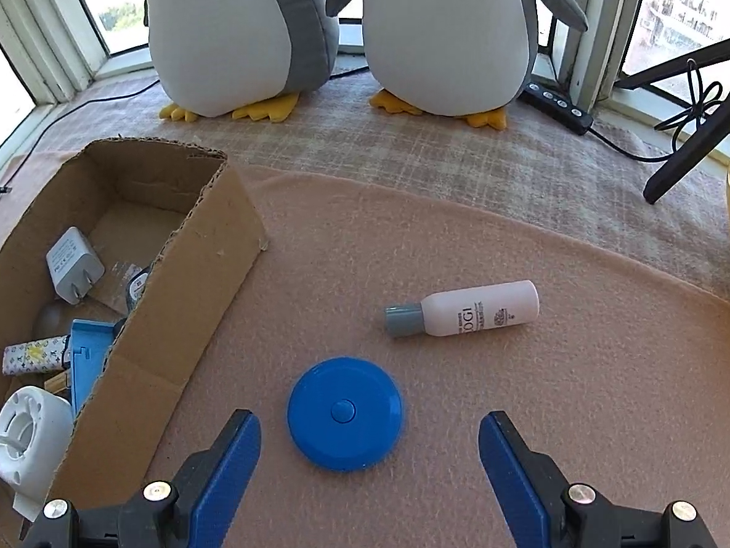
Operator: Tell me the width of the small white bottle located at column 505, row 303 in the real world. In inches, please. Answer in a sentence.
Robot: It measures about 0.8 inches.
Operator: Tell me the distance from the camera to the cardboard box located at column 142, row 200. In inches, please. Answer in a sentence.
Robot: Its depth is about 9.3 inches.
